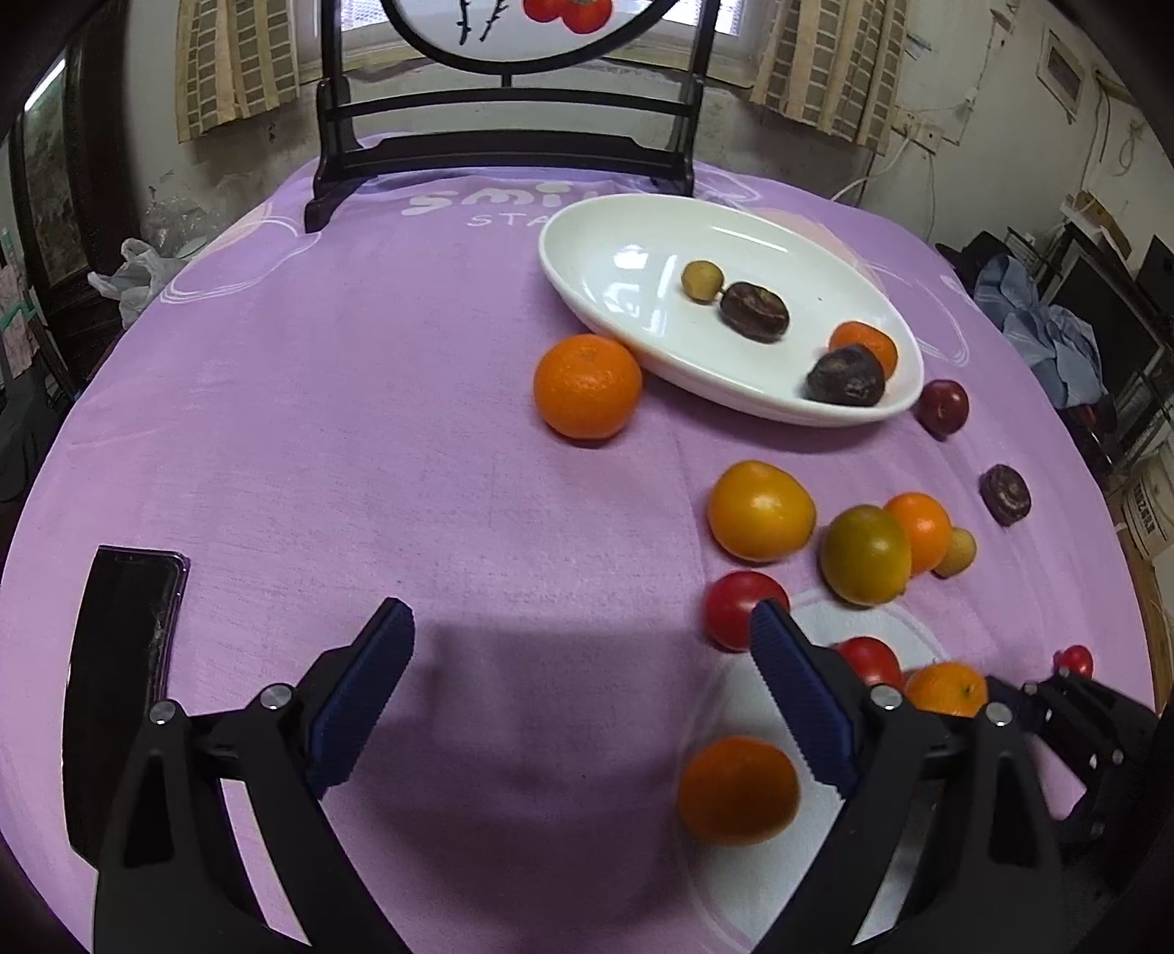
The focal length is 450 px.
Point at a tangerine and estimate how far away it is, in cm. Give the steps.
Pixel: (588, 382)
Endpoints: (535, 370), (636, 404)
Apparent span = sqrt((636 - 535)**2 + (404 - 370)**2) = 107 px
True span ~ 4.3 cm
Depth = focal length * true span / apparent span = 450 * 4.3 / 107 = 18.1 cm
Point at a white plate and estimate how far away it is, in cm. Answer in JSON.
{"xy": [613, 256], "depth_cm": 27.8}
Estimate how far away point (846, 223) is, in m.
0.412
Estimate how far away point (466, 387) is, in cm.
20.4
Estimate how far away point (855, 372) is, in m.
0.186
